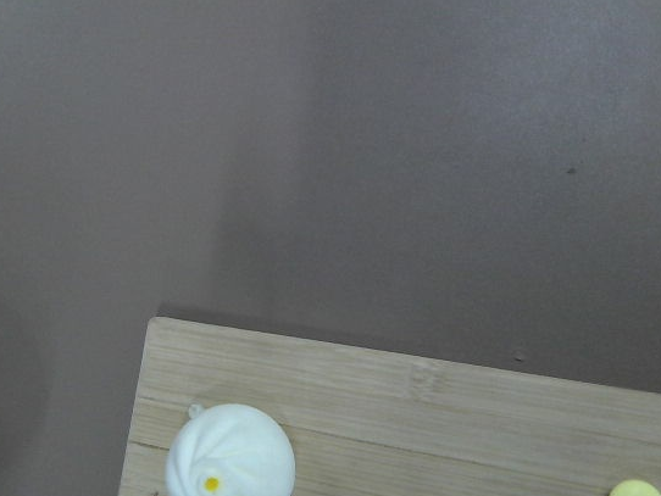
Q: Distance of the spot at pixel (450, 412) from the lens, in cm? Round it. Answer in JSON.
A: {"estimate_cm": 26}
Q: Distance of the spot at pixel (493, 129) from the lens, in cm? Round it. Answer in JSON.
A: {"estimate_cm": 29}
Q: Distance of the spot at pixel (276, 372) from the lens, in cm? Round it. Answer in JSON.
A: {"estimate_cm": 28}
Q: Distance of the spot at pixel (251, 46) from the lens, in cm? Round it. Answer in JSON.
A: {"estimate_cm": 32}
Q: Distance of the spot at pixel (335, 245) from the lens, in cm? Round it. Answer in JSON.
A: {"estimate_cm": 30}
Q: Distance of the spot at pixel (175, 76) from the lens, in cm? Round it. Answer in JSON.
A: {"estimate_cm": 33}
